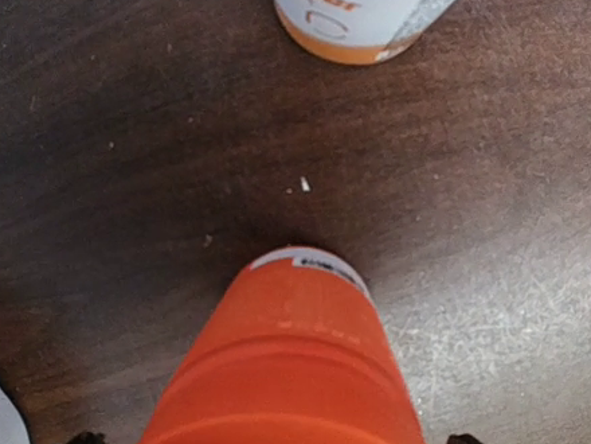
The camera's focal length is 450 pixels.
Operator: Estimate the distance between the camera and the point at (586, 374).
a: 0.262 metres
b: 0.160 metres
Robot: b
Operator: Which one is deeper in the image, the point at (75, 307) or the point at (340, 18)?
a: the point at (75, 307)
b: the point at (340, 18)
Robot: a
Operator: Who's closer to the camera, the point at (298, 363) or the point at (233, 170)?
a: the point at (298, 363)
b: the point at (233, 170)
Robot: a
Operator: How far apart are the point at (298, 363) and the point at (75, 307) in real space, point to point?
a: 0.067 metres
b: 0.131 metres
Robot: b
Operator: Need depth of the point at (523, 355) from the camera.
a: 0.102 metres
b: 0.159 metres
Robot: b
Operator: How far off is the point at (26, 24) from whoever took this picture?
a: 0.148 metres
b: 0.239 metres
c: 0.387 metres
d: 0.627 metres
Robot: a
